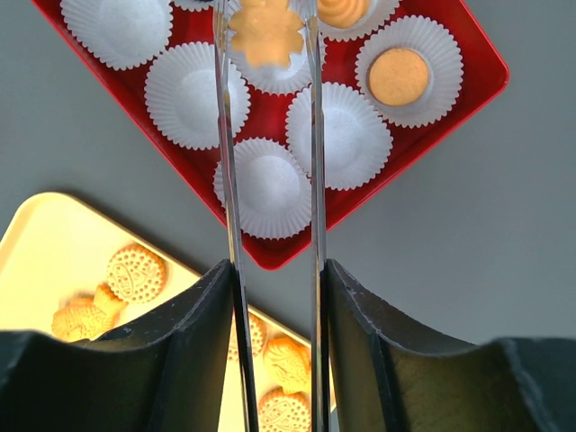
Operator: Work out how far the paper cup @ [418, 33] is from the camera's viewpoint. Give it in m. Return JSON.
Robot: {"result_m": 0.241}
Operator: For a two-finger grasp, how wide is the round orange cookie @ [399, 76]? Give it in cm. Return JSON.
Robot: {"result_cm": 4.1}
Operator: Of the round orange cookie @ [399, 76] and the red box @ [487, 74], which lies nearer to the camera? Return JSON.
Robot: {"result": "red box"}
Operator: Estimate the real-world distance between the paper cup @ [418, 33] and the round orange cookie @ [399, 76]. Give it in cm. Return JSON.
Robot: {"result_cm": 2.9}
